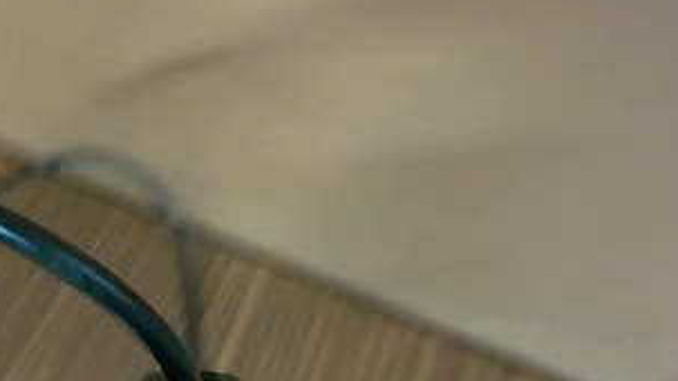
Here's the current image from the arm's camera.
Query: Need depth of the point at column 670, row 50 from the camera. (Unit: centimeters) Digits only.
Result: 17.4
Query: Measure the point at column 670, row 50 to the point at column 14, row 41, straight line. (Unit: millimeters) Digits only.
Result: 199
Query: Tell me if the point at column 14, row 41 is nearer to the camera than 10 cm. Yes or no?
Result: No.
